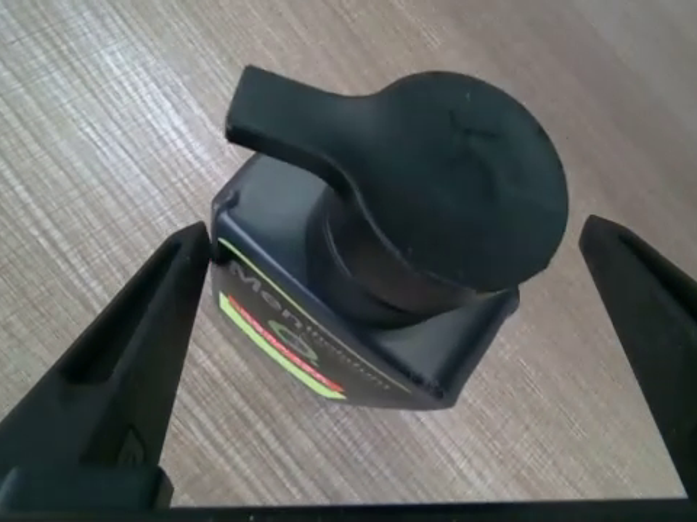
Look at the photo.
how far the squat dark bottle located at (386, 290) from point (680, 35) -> About 34.2 cm.
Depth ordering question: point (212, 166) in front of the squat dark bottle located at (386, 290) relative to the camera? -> Nope.
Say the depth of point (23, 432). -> About 6.7 cm.
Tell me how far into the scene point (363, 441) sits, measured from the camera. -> About 18.5 cm.
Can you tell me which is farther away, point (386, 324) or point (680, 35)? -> Point (680, 35).
